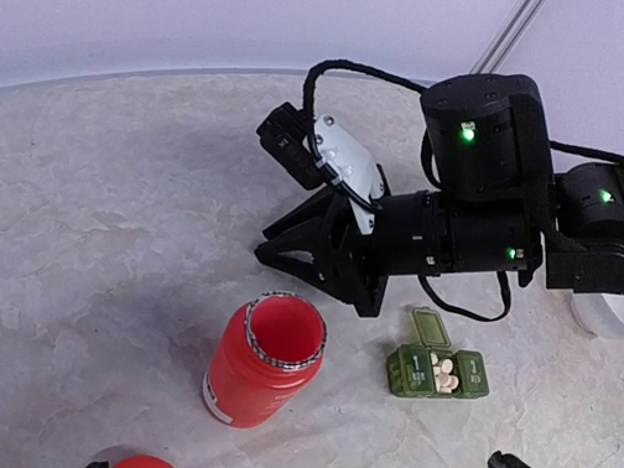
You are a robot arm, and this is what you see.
Could you tell me whether the red bottle would fit into a gap 2 cm wide? Answer yes or no.
No
Which is nearer in depth, the white bowl or the red bottle?
The red bottle
